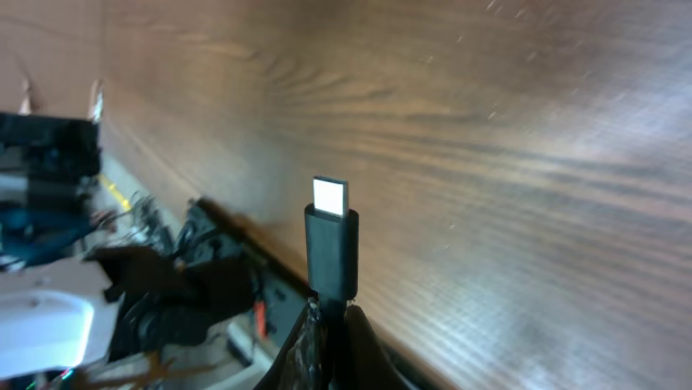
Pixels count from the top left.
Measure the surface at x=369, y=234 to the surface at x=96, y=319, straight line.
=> 20.9 centimetres
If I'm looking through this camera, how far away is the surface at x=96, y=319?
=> 23.4 centimetres
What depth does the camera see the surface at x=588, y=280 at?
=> 21.0 centimetres
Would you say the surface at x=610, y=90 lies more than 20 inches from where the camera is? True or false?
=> false
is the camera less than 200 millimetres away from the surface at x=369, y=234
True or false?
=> false
